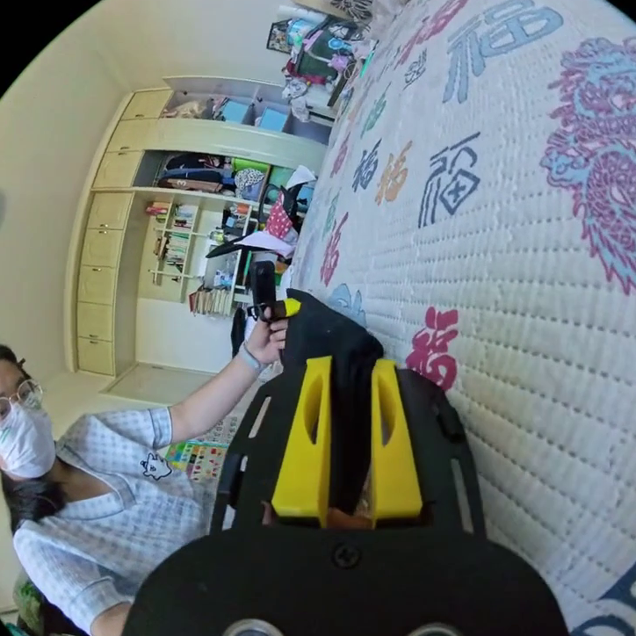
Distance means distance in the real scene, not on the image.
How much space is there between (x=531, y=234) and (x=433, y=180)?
98mm

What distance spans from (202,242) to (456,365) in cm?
328.2

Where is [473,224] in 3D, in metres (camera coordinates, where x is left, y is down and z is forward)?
(-0.078, -0.052, 0.109)

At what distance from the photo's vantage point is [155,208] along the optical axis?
2513 millimetres

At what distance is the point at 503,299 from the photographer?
0.09 meters

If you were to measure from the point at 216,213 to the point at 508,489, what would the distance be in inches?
131.93

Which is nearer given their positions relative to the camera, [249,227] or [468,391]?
[468,391]

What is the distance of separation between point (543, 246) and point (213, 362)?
3.48 meters

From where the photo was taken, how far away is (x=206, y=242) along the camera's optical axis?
287.5 centimetres

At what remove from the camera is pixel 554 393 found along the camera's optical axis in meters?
0.06

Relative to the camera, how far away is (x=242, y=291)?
8.789 feet

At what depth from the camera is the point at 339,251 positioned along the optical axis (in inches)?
13.38

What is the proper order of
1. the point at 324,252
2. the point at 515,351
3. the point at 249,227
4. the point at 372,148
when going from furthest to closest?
the point at 249,227
the point at 324,252
the point at 372,148
the point at 515,351

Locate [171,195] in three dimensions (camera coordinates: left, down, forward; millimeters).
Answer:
(1561, -1348, 2289)

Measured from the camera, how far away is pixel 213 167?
2.39m

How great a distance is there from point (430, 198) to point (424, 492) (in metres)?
0.17

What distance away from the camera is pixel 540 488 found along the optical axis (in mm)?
46

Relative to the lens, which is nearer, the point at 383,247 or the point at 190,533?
the point at 383,247

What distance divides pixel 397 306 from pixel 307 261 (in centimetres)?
50.6

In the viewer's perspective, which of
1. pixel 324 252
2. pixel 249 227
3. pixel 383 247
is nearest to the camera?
pixel 383 247

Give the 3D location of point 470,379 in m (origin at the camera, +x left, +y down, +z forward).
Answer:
(-0.067, 0.025, 0.093)

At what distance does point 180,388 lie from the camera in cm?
258.8

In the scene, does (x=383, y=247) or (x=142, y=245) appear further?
(x=142, y=245)
